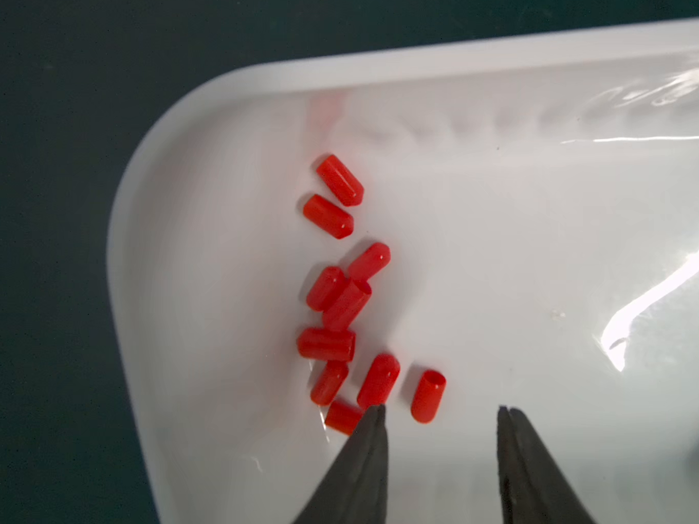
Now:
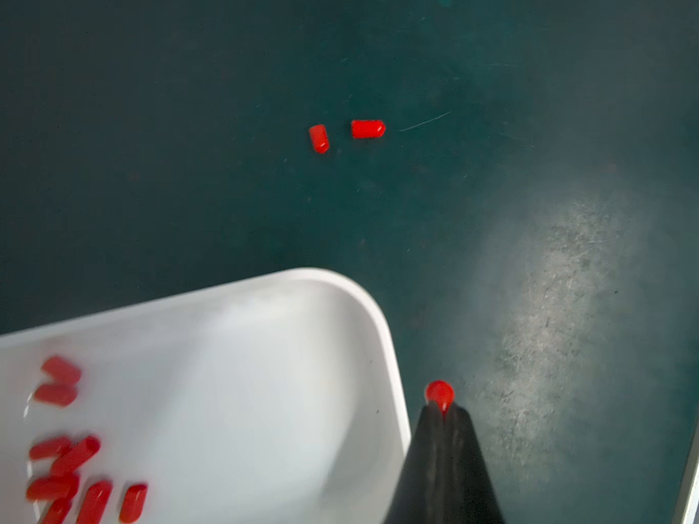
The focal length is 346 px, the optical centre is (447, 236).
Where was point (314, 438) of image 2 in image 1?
[696, 378]
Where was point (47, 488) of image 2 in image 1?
[323, 350]
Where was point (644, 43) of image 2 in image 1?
out of view
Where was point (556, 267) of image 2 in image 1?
out of view
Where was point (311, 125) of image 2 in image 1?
out of view
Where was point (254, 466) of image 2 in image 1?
[594, 393]
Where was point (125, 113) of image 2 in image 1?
out of view
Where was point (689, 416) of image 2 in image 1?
out of view
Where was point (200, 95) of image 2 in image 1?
out of view
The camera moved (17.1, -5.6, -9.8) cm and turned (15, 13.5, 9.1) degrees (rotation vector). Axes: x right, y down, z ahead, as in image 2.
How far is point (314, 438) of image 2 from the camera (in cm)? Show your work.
Same point in image 1: (696, 378)
Lens distortion: small, but non-square pixels can throw off triangulation
Depth ≈ 24.2 cm
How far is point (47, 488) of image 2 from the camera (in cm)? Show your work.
Same point in image 1: (323, 350)
Lens distortion: small, but non-square pixels can throw off triangulation
Depth ≈ 20.7 cm
